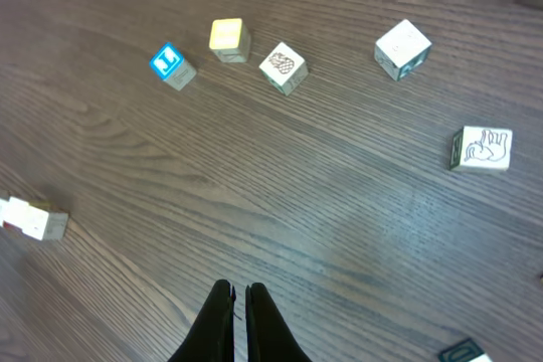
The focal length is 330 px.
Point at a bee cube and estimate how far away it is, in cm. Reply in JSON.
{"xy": [229, 43], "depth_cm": 30.6}
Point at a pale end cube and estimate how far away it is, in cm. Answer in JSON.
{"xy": [402, 49], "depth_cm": 25.7}
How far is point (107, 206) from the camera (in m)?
0.364
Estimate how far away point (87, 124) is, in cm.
38.8
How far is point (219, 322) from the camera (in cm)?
7.0
